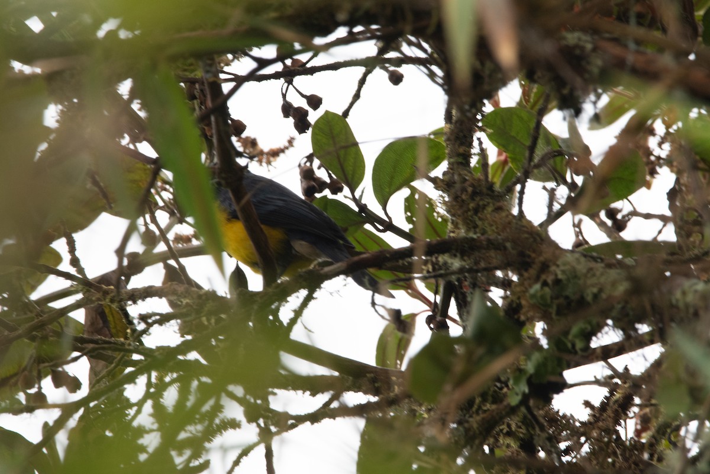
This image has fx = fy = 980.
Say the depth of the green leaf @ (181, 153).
~54.8 cm
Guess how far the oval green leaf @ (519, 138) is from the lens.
~77.9 cm
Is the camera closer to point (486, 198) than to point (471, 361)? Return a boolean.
False
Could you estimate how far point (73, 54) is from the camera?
~56.2 cm
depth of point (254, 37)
~55.3 cm
